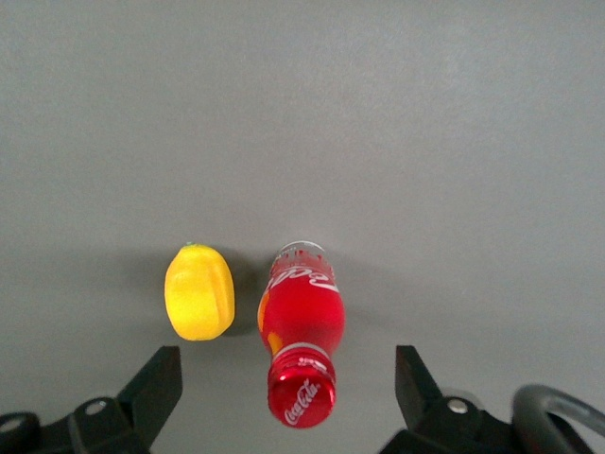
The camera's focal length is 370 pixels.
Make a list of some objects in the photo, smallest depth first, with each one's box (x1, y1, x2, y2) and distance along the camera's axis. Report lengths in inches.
- red coca-cola bottle: [258, 241, 345, 428], 6.9 in
- yellow mango: [164, 244, 235, 340], 10.8 in

